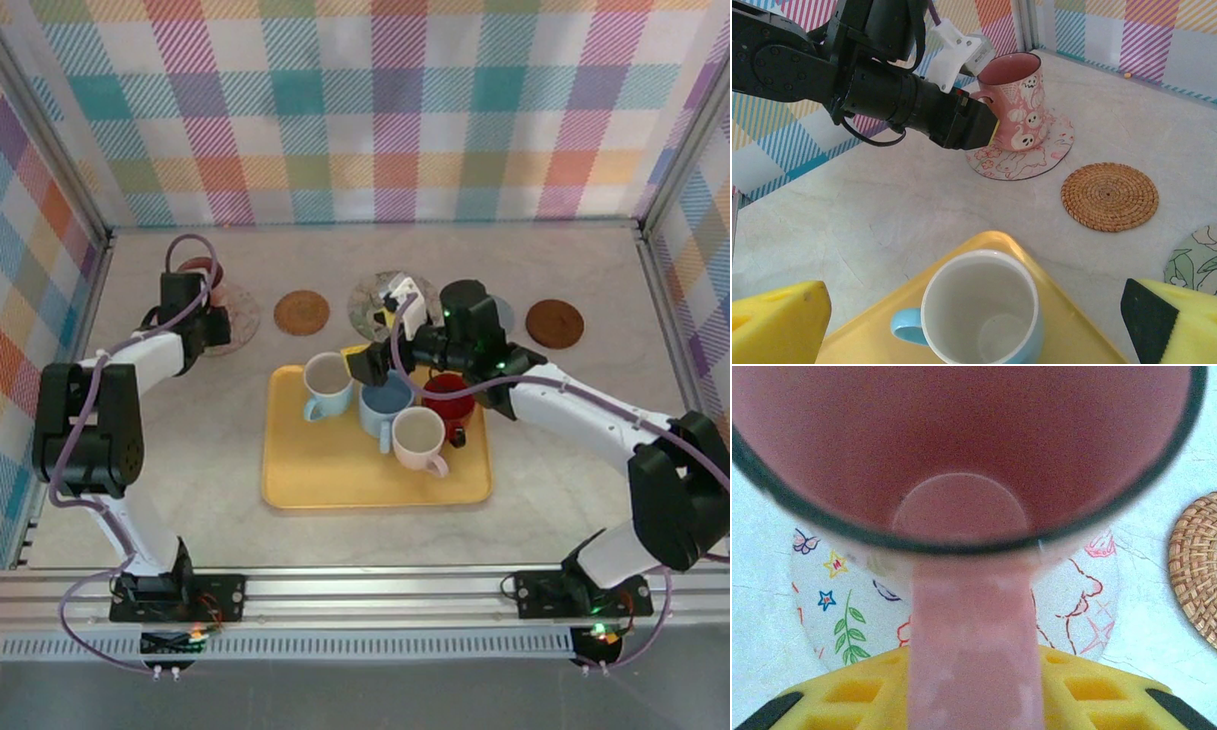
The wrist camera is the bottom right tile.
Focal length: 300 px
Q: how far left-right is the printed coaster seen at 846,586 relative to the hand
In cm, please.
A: Left 6.5 centimetres
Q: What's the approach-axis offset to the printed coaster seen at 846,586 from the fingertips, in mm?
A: 62 millimetres
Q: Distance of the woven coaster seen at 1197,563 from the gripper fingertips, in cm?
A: 14.5 centimetres
